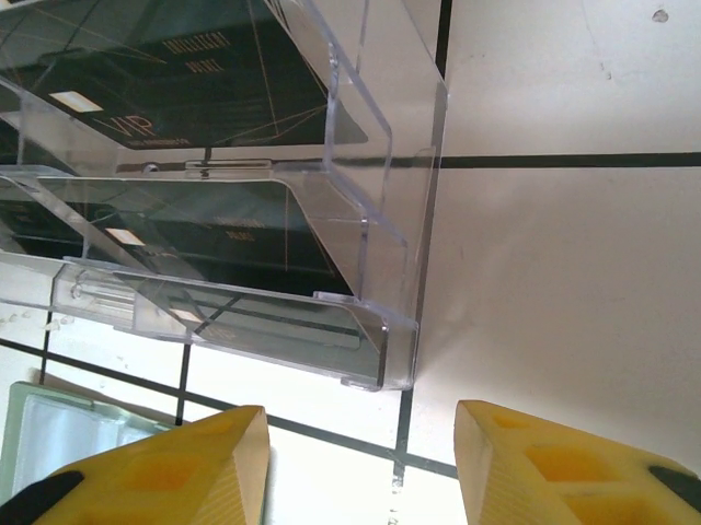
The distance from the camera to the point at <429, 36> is 150 mm.
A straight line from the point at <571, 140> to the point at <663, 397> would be 77 mm long.
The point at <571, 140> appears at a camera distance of 129 mm.
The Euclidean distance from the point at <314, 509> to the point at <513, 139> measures 146 mm.
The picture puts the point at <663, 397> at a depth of 116 mm.
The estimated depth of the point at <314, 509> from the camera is 157 mm.
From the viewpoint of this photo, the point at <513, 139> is 136 mm away.
